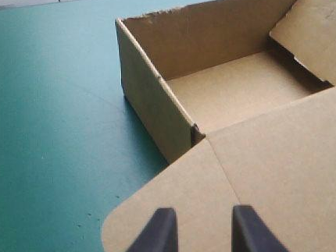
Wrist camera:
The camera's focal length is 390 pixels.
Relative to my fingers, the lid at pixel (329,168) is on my right.
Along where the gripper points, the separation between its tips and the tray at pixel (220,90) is 14.8 in.
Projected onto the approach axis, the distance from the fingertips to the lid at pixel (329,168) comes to 5.4 in.
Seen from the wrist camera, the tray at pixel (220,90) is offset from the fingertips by 1.0 in to the right.
